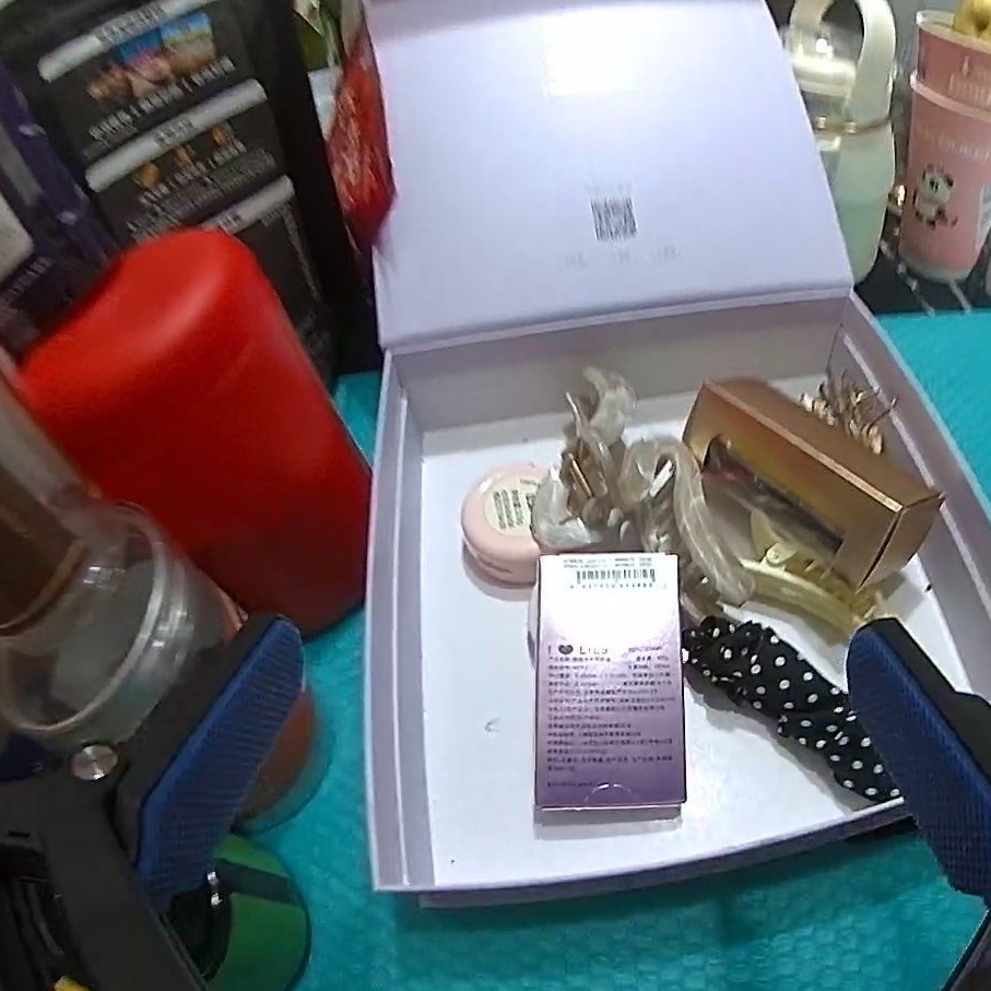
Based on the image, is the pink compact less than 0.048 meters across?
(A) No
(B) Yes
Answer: (B) Yes
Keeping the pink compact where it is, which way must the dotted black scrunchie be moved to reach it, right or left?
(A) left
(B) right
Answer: (A) left
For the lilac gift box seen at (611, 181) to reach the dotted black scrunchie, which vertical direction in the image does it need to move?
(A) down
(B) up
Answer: (A) down
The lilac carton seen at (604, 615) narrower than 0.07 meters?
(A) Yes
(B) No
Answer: (A) Yes
